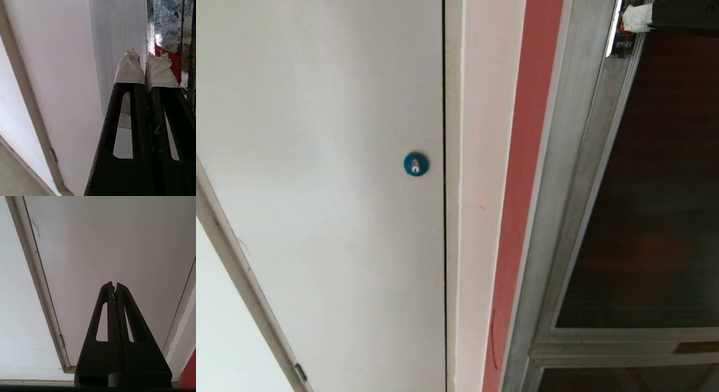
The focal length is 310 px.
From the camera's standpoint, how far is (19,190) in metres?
1.616

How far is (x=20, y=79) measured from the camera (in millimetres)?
883

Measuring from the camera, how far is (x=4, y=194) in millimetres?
1613

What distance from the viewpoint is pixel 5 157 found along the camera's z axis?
176.3 cm
